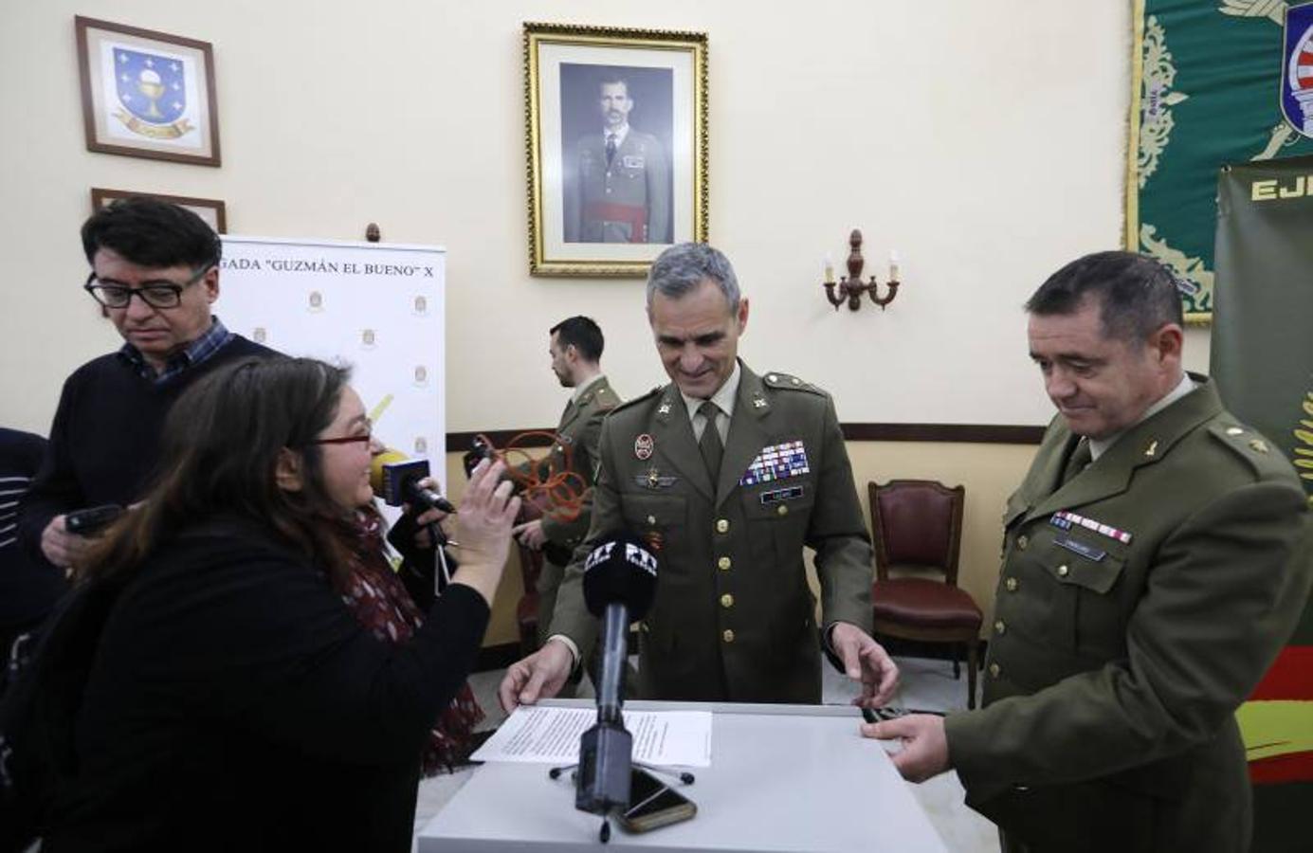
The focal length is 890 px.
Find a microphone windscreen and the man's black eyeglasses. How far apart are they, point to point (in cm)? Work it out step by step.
Microphone windscreen: pixel (620, 575), depth ≈ 90.1 cm
Man's black eyeglasses: pixel (143, 292), depth ≈ 138.9 cm
Gap across the image ≈ 84.3 cm
Depth gap = 138.9 - 90.1 = 48.8 cm
Straight-line distance = √(gap across the image² + depth gap²) = √(84.3² + 48.8²) = 97.4 cm
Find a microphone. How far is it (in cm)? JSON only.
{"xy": [617, 607], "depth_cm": 89.6}
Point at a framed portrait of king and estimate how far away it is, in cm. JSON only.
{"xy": [613, 147], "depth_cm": 295.4}
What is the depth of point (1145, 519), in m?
1.03
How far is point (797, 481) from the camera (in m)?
1.41
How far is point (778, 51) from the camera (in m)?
2.99
